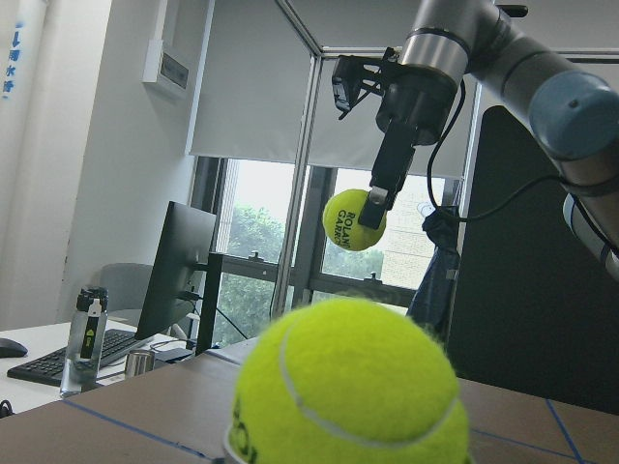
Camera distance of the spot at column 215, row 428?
0.69 meters.
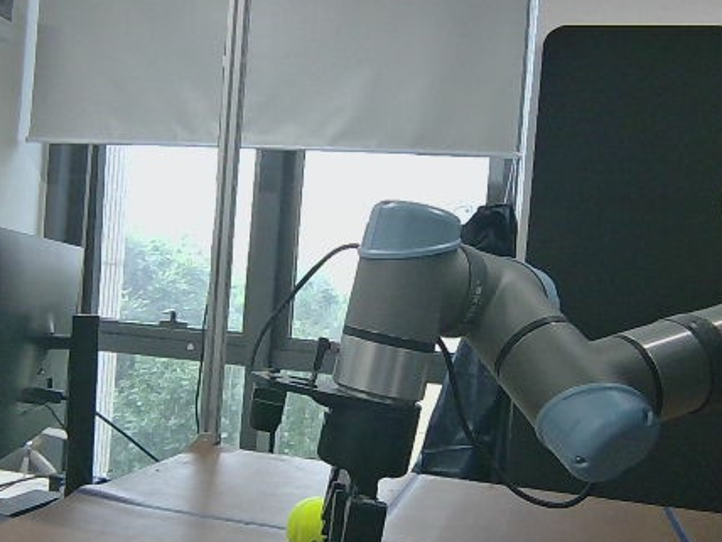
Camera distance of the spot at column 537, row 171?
2.28 meters.
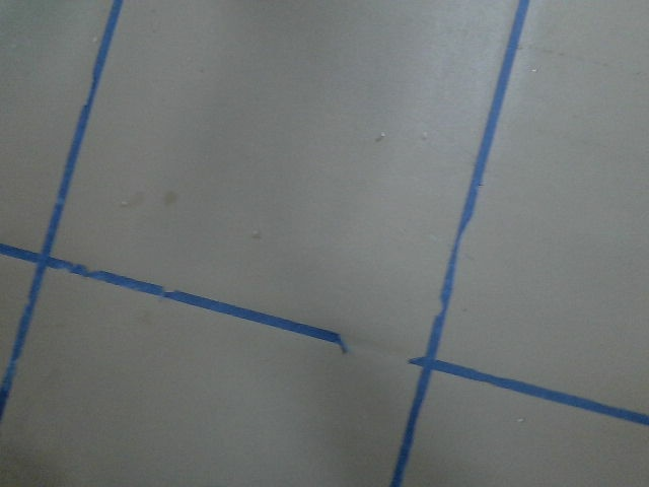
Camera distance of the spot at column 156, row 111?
0.47 meters.
